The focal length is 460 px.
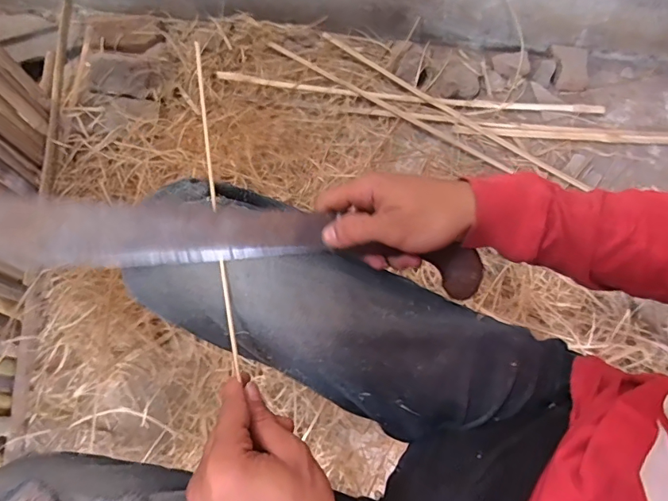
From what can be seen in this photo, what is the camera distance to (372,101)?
104.2 centimetres

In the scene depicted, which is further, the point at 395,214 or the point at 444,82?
the point at 444,82

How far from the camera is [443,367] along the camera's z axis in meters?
0.395

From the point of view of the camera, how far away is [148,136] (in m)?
0.953

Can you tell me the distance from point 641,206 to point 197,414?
69.7cm

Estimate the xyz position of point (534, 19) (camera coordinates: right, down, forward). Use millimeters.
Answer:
(456, -525, 1022)

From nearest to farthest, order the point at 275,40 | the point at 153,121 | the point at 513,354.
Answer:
1. the point at 513,354
2. the point at 153,121
3. the point at 275,40

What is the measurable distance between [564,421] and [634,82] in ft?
3.211

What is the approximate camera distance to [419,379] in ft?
1.315

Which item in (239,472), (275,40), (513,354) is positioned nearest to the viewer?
(239,472)

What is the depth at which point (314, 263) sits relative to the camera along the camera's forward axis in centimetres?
39.0

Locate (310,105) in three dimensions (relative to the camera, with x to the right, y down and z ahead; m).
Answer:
(-0.052, -0.332, 1.037)

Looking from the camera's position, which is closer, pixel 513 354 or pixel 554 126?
pixel 513 354

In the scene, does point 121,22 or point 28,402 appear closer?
point 28,402

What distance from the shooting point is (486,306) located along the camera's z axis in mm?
824

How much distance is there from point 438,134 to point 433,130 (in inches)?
0.61

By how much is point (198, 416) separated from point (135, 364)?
0.167 metres

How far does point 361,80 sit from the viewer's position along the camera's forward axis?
3.493 feet

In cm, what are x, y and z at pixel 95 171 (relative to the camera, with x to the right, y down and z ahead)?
(-49.2, -16.3, 94.7)

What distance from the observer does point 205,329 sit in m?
0.388

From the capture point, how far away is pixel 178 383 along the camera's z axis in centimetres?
82.1

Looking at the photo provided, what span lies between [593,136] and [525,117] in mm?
149

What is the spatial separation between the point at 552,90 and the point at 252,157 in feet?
2.322
